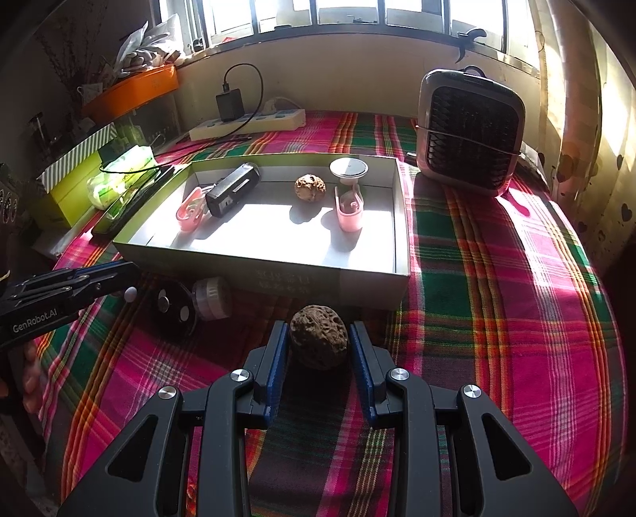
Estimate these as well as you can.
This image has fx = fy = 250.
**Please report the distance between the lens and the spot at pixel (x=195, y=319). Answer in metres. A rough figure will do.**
0.14

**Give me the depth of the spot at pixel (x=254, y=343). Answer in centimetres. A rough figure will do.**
14

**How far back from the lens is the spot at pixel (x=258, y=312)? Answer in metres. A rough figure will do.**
0.16

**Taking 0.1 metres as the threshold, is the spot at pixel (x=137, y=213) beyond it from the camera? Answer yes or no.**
yes

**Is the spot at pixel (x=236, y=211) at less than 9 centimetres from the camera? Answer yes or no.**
no

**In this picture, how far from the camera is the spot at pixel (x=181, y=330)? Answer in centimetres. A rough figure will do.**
14

